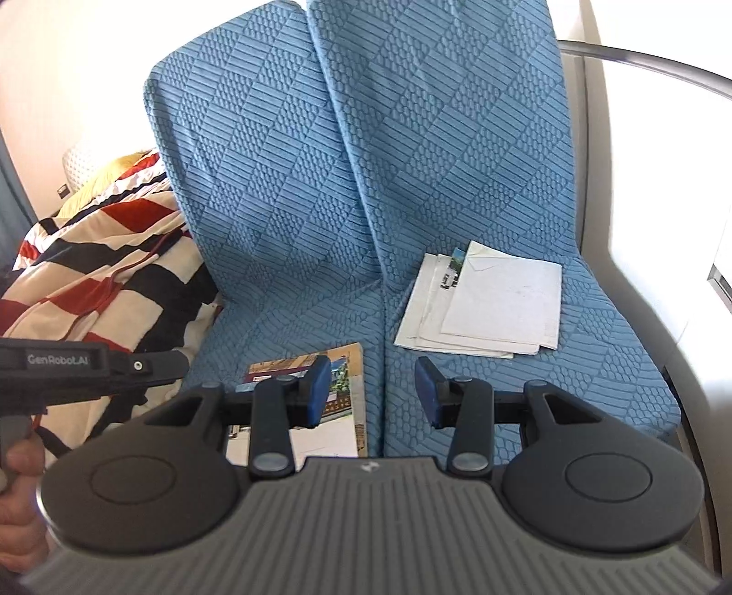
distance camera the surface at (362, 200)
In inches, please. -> ~20.4 inches
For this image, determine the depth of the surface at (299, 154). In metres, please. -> ~0.513 metres
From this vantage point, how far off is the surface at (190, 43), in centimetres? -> ~40.9 centimetres
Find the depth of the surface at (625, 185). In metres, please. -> ~0.443 metres
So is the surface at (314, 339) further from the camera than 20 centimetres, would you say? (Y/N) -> Y
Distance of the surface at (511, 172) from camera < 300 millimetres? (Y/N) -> N
